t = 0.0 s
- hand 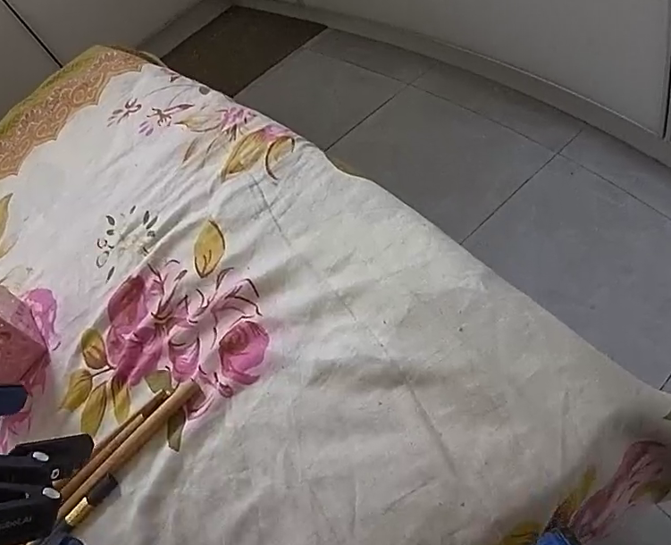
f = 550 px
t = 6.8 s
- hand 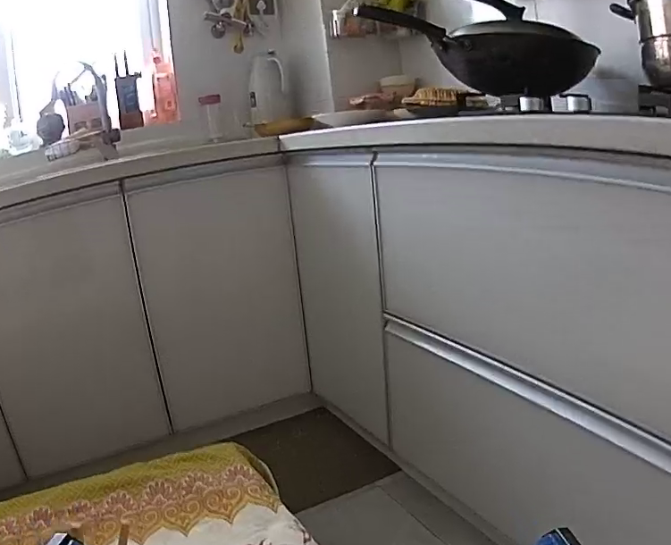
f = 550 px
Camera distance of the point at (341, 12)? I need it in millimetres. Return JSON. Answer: {"answer_mm": 1531}
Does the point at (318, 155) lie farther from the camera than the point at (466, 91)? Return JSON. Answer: {"answer": false}
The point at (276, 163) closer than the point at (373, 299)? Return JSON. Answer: {"answer": false}
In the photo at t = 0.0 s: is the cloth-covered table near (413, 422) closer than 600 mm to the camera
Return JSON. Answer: {"answer": true}
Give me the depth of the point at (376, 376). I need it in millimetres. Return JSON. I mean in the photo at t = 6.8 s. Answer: {"answer_mm": 1172}
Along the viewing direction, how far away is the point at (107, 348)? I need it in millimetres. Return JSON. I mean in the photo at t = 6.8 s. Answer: {"answer_mm": 1206}
